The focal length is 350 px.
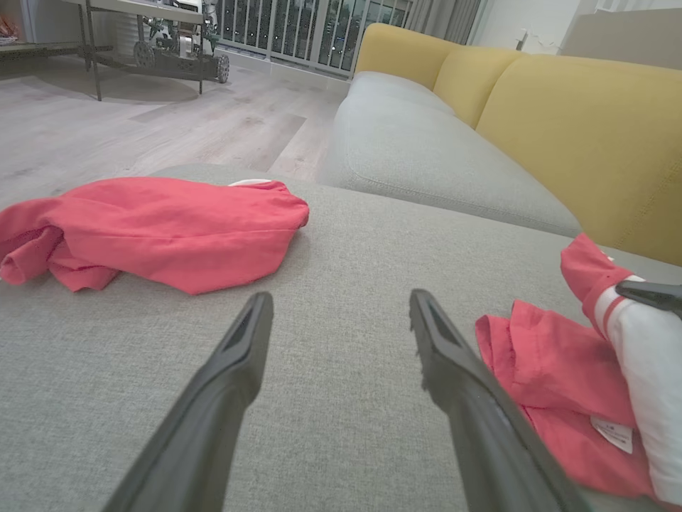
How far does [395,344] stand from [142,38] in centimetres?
318.8

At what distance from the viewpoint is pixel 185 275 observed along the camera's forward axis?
244 mm

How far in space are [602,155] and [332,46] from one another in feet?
11.309

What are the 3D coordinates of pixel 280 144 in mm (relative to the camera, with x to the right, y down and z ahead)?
(-310, -576, 1818)

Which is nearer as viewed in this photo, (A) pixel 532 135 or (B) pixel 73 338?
(B) pixel 73 338

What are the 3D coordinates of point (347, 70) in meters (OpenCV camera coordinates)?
(0.065, -1.939, 3.686)

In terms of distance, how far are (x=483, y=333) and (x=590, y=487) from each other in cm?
11.6

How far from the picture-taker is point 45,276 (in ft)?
0.817

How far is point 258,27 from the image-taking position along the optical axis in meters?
3.566

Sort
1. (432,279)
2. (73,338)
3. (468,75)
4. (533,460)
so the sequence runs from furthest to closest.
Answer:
(468,75) → (432,279) → (73,338) → (533,460)

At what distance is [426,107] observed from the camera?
150.2 centimetres

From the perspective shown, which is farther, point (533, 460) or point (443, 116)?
point (443, 116)

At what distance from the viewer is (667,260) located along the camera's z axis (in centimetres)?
72.7

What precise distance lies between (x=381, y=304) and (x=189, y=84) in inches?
108.74

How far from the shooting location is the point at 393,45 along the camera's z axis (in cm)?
261.8

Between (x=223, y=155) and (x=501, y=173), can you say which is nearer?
(x=501, y=173)

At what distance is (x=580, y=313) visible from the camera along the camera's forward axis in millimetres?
330

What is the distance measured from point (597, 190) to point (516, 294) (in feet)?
2.144

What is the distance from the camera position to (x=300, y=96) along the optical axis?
3029 mm

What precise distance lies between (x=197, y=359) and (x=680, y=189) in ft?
2.923

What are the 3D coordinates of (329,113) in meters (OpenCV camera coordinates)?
(-0.084, -1.105, 2.727)

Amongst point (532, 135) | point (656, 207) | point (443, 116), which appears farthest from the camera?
point (443, 116)

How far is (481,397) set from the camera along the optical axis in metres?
0.069
